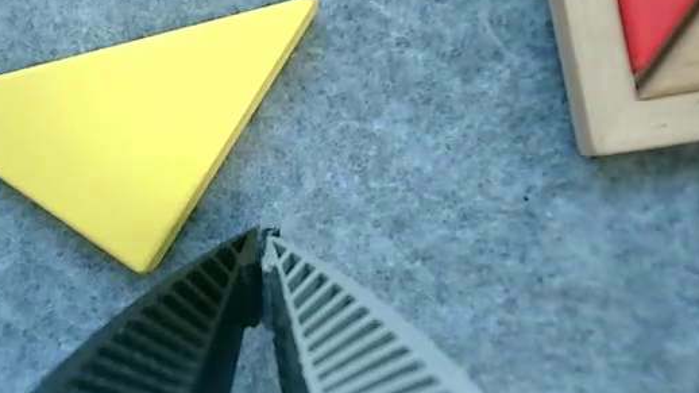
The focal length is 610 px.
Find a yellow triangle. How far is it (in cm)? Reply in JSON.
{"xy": [123, 130], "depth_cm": 12.4}
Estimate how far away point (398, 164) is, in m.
0.127
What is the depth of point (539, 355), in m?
0.122
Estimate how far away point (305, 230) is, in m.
0.128
